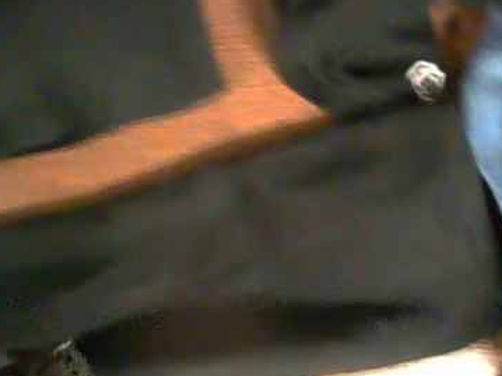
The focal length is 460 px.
1. To hold on to the part of the dark fabric near (25, 48) with a single half-width crop, which side should I cut away, right or left?
1) right
2) left
1)
2. A person stands in front of the camera, facing it. Which of their hands, left or right, is farther from the dark fabric near (25, 48)?
1) right
2) left
2)
